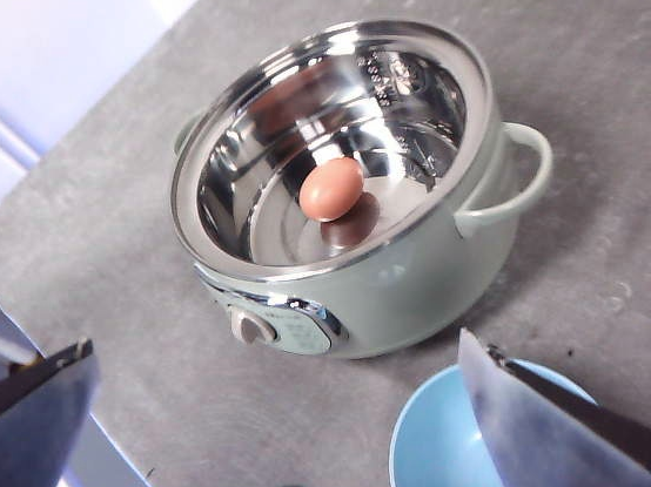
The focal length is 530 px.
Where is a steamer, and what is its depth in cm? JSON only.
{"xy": [369, 290], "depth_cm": 30.9}
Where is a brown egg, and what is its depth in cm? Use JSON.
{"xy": [333, 188], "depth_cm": 40.4}
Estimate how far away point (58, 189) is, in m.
0.748
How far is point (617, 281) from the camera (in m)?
0.360
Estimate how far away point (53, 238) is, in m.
0.683
